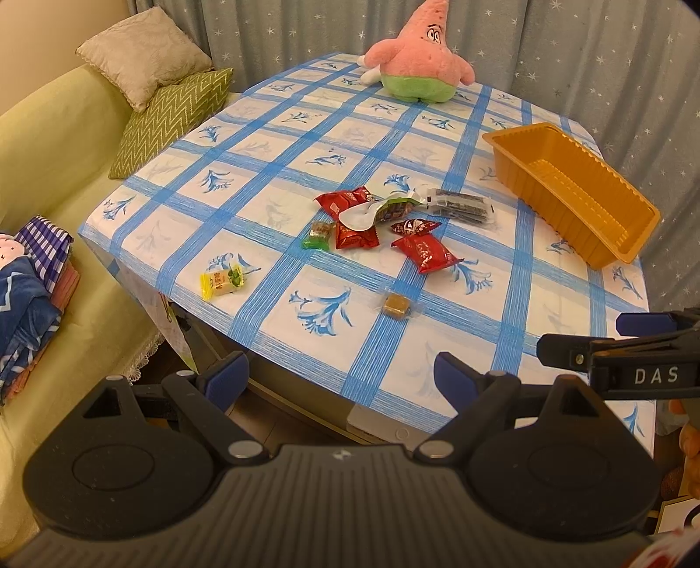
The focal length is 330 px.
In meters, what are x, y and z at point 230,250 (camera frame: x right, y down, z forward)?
(-0.123, -0.029, 0.345)

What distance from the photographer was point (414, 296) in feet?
1.032

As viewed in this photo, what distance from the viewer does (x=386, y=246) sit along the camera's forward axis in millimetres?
353

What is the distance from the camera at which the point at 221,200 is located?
39.6 centimetres

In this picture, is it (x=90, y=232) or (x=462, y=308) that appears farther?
(x=90, y=232)

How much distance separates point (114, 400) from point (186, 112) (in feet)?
3.435

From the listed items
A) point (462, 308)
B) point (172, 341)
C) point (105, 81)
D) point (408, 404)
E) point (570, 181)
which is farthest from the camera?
point (105, 81)

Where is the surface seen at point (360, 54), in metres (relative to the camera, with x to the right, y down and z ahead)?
(0.058, -0.689, 0.843)

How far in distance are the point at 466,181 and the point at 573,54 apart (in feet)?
2.207

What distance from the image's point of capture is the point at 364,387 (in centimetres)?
26.1

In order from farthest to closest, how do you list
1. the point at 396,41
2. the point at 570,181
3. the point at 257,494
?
the point at 396,41, the point at 570,181, the point at 257,494

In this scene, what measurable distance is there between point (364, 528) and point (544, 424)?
0.049 m

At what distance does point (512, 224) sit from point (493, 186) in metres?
0.082

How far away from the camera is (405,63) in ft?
1.684

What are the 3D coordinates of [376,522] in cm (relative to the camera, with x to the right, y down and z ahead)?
(0.6, 3.9, 4.1)

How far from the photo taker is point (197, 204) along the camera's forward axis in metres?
0.392

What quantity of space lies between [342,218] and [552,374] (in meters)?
0.270

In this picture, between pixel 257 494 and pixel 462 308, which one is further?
pixel 462 308

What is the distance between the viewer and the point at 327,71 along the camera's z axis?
2.322 ft

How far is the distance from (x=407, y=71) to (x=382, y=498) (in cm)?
64.8

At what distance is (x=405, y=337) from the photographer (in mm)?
287

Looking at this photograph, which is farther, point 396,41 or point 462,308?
point 396,41

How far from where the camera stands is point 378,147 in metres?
0.480
